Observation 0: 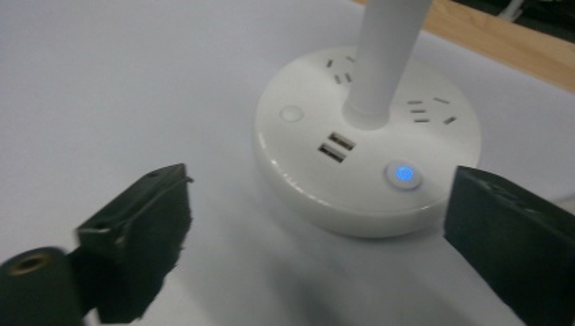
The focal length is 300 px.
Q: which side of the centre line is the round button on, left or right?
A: right
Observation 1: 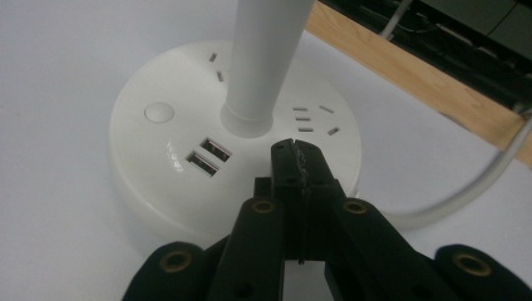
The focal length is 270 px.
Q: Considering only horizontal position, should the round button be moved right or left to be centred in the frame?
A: right
